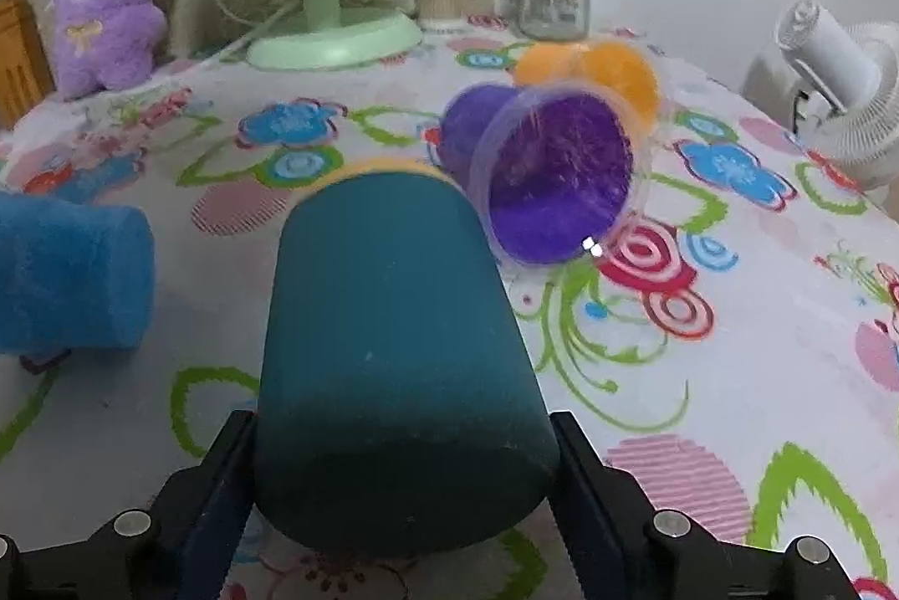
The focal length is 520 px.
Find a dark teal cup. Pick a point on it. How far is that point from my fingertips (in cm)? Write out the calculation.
Where the fingertips would meet: pixel (406, 430), depth ≈ 12.9 cm
Dark teal cup: pixel (399, 351), depth ≈ 9.6 cm
Ahead = object depth − fingertip depth = 9.6 − 12.9 = -3.3 cm
Right of the fingertips ≈ -0.2 cm
Down from the fingertips ≈ -2.5 cm
Total distance = √(ahead² + right² + down²) = √((-3.3)² + (-0.2)² + (-2.5)²) = 4.1 cm
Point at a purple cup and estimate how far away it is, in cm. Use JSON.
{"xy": [549, 177], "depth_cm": 21.9}
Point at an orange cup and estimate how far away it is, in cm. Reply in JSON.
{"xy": [599, 69], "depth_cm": 24.1}
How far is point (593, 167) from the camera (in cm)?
20.2
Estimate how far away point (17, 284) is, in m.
0.138
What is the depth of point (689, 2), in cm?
56.8
